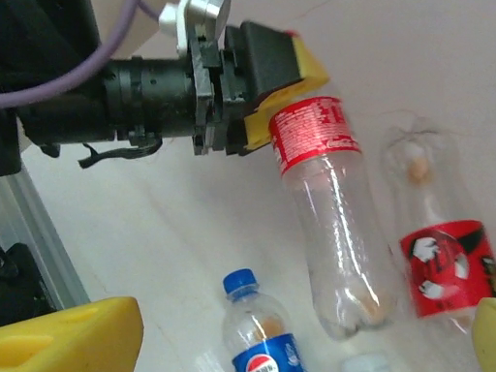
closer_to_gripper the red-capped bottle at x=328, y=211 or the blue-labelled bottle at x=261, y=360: red-capped bottle
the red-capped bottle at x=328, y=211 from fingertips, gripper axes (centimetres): 1.5 to the right, 5.8 down, 14.6 forward
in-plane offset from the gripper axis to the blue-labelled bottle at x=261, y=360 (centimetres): 3.5 to the left, 18.9 down
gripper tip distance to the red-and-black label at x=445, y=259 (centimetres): 21.5
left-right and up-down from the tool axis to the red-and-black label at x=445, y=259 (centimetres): 10.3 to the right, 10.5 down
